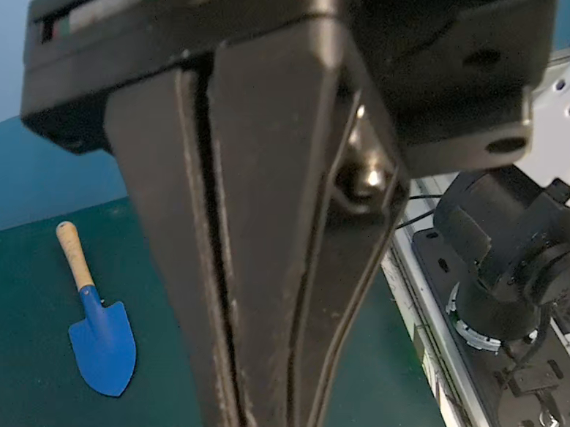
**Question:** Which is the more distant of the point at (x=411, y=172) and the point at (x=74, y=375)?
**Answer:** The point at (x=74, y=375).

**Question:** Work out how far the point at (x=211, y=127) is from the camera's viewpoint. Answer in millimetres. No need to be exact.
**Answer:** 96 mm.

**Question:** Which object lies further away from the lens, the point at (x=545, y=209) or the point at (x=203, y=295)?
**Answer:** The point at (x=545, y=209).

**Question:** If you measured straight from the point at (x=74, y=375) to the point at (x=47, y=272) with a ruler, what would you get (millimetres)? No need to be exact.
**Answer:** 140 mm.

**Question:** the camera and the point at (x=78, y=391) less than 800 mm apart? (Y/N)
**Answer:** Y.

